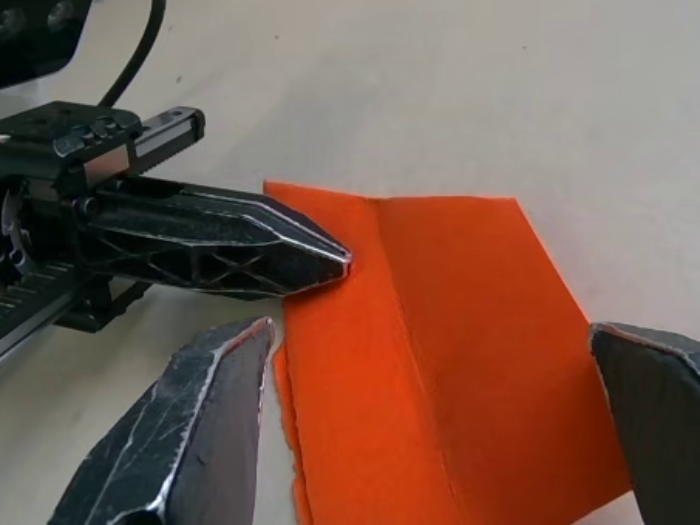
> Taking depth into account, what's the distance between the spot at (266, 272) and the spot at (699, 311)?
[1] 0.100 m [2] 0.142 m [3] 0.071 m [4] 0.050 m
[1] 0.100 m
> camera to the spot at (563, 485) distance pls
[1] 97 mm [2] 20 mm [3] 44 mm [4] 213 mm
[1] 97 mm
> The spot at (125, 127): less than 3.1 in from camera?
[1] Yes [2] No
[2] No
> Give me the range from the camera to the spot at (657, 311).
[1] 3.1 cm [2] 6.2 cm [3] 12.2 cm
[3] 12.2 cm
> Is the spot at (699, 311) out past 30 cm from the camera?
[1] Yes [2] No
[2] No
